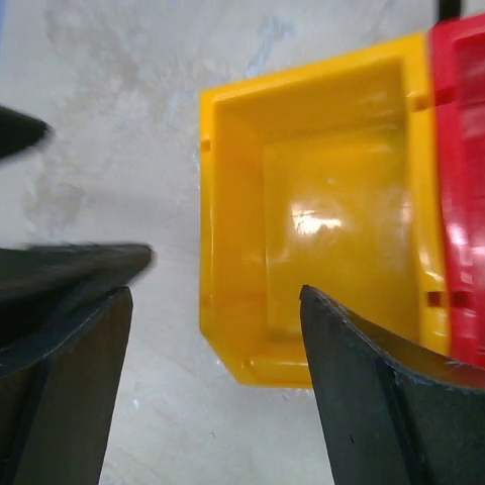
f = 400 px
Question: Suppose someone pokes the yellow plastic bin at (320,191) so it slides right in the picture; does it go toward the centre or away from the centre of the frame? Answer in JSON.
Answer: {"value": "away from the centre"}

Question: With x growing to the right, is centre_x minus the red plastic bin at (482,55)'s x greater than zero? Answer in JSON.
Answer: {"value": "no"}

